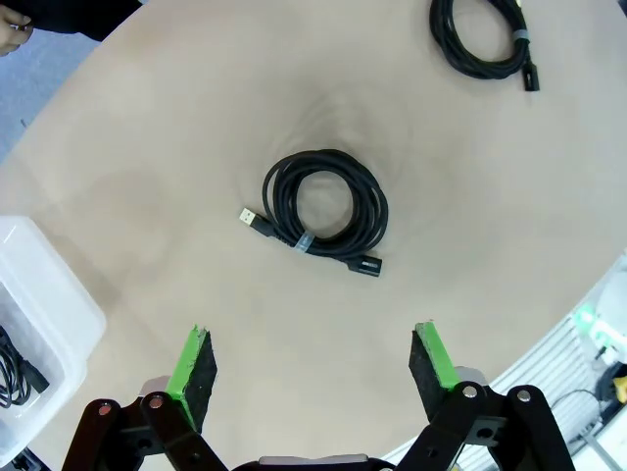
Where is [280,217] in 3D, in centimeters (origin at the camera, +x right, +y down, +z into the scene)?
(-2.9, -2.3, 32.0)

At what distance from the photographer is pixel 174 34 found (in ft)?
0.961

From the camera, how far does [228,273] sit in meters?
0.346

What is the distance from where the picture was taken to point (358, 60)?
0.309 meters

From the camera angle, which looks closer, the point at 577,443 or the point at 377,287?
the point at 377,287

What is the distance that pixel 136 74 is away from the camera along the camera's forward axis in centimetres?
29.9

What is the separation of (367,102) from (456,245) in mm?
172

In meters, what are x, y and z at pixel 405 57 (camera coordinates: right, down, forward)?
(0.091, -0.182, 0.310)

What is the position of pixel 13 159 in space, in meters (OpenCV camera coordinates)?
(-0.355, -0.098, 0.305)

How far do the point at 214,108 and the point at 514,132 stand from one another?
314 millimetres

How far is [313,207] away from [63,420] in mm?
471

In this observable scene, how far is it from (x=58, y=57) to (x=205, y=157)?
1.344 m

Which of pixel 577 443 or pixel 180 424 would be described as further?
pixel 577 443

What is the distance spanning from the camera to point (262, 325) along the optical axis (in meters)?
0.360

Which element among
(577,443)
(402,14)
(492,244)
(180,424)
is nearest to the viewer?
(180,424)

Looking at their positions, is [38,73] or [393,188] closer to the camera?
[393,188]

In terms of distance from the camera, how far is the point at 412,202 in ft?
1.119

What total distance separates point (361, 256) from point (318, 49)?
0.204 meters

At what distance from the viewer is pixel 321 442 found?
0.398 meters

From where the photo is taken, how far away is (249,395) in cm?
37.8

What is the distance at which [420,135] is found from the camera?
0.328 metres

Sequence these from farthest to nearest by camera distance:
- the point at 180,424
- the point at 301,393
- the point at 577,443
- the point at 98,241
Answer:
1. the point at 577,443
2. the point at 301,393
3. the point at 98,241
4. the point at 180,424

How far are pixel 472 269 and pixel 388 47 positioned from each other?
0.247 metres
